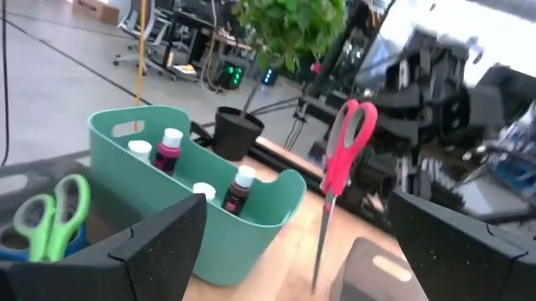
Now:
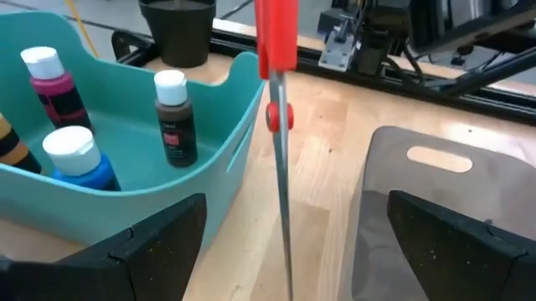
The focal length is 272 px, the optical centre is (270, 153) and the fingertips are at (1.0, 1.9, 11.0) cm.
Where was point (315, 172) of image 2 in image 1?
[310, 259]
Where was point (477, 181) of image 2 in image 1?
[414, 290]
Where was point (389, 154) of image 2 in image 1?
[363, 256]
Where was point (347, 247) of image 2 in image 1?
out of view
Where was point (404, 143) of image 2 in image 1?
[373, 251]
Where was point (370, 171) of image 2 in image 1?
[349, 265]
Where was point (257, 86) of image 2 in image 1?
[300, 194]
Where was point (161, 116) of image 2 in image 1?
[232, 190]
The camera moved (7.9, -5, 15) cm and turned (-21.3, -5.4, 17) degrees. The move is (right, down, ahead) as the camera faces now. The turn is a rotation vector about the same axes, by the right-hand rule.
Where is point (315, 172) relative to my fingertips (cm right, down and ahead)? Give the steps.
Match in image 1: (310, 259)
Lens distortion: small
Corrected for the turn = (310, 259) rotated by (21.3, 5.4, -17) degrees = (347, 136)
Disparity in y = 136 - 172 = -36 px
Pixels from centre = 136 - 153 = -17 px
Depth = (focal length * move down - pixels from centre * move ahead) / disparity = (272 * (-5) - (-17) * 15) / (-36) = (-1360 - (-255)) / (-36) = -1105 / (-36) = 30.7 cm
Right of the camera = (x - centre x) * depth / focal length = (315 - 270) * 30.7 / 272 = 5.1 cm
Down from the camera = (y - centre y) * depth / focal length = (172 - 153) * 30.7 / 272 = 2.1 cm
Offset = (right, down, depth) - fingertips = (5.1, 2.1, 30.7) - (1.0, 1.9, 11.0) = (4.1, 0.2, 19.7) cm
If I closed now, would that point be between the fingertips? no
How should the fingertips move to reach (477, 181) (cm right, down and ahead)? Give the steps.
Match in image 1: (414, 290)
Lens distortion: small
Corrected for the turn = (414, 290) rotated by (21.3, 5.4, -17) degrees = (454, 136)
Disparity in y = 136 - 181 = -45 px
Pixels from centre = 136 - 153 = -17 px
Depth = (focal length * move down - pixels from centre * move ahead) / disparity = (272 * (-5) - (-17) * 15) / (-45) = (-1360 - (-255)) / (-45) = -1105 / (-45) = 24.6 cm
Right of the camera ~ 19.1 cm
Down from the camera ~ 2.5 cm
Offset = (right, down, depth) - fingertips = (19.1, 2.5, 24.6) - (1.0, 1.9, 11.0) = (18.1, 0.6, 13.6) cm
If I closed now, would that point be between the fingertips? no
